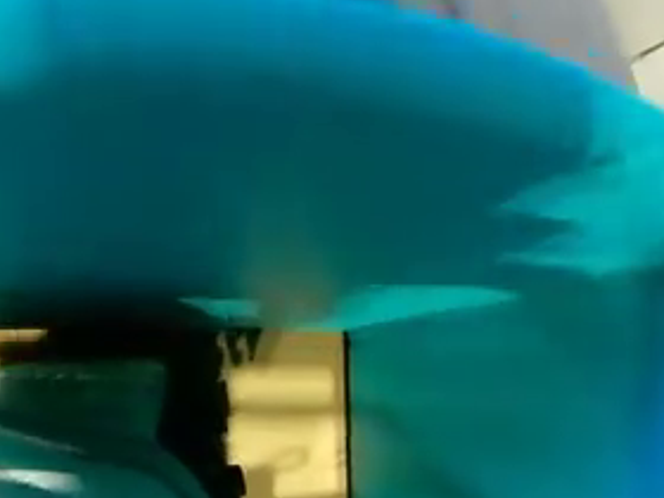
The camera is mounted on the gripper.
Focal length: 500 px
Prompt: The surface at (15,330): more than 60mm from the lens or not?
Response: yep

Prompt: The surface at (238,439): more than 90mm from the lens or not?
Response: yep

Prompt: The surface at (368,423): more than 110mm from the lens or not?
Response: yep

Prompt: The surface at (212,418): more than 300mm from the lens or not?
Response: nope

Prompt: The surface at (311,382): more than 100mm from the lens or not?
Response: yep

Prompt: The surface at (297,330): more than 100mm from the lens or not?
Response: yep

